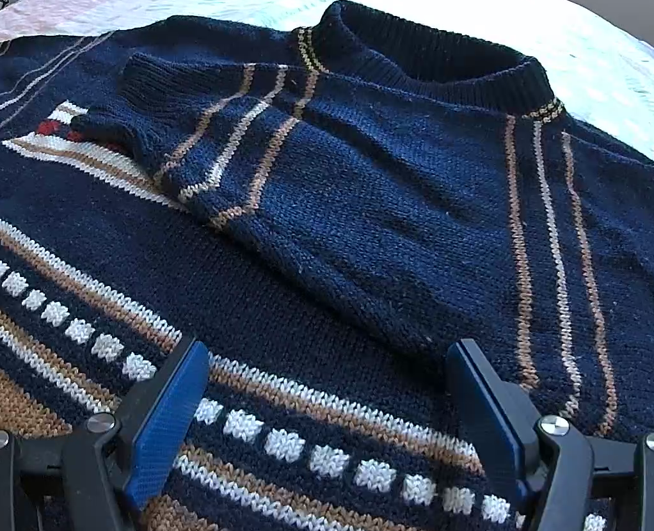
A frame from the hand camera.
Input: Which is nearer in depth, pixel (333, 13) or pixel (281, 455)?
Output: Pixel (281, 455)
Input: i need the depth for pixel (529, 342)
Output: 12.1 cm
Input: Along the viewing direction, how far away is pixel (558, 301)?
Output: 13.1 cm
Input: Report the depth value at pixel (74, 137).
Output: 16.3 cm
